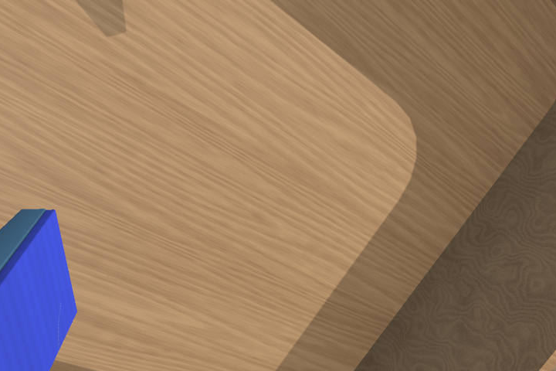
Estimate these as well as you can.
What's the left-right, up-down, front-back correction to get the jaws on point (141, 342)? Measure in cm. 6.2 centimetres to the left, 10.7 centimetres down and 9.5 centimetres forward, relative to the hand.
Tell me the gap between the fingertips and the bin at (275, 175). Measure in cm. 12.5 centimetres in a straight line.
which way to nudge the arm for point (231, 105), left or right Left, that's it.
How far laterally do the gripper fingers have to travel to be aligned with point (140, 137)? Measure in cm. 5.5 centimetres to the left to line up with point (140, 137).
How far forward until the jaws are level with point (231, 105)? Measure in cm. 11.3 centimetres more.
